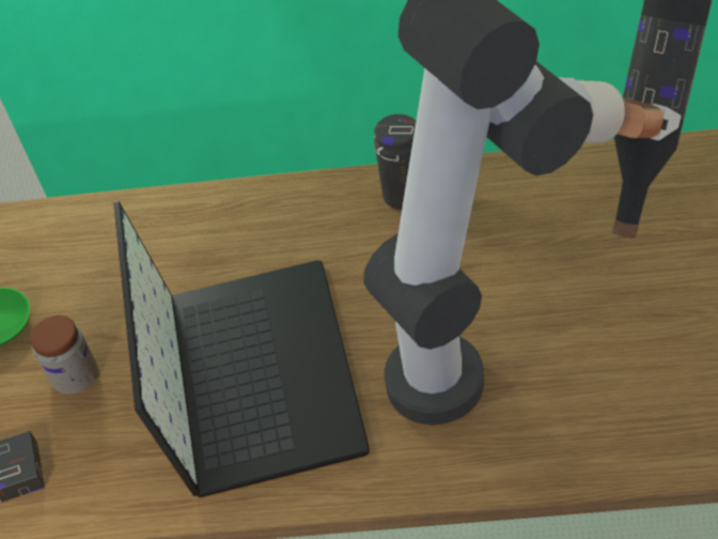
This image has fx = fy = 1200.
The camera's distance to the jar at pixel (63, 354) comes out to 153 cm.
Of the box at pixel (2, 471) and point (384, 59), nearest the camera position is the box at pixel (2, 471).
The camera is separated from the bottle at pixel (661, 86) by 138 cm.
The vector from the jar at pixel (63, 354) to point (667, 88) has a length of 81 cm.
